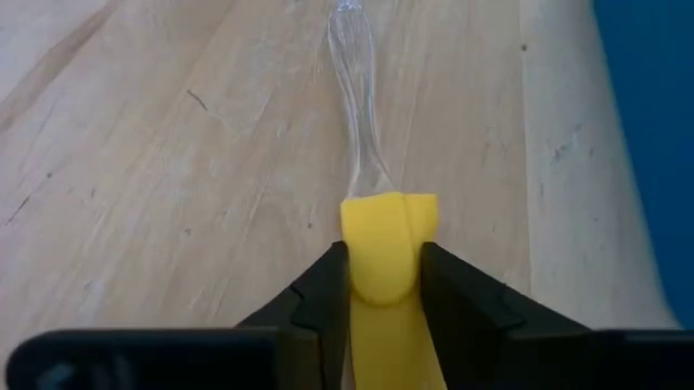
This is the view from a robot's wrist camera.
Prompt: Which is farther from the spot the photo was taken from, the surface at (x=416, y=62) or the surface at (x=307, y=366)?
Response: The surface at (x=416, y=62)

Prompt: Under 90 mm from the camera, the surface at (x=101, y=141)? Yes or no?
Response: No

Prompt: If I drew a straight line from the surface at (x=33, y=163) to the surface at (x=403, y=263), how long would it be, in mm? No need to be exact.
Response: Approx. 125 mm

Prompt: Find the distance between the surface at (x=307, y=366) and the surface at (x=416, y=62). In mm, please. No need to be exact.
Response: Approx. 143 mm

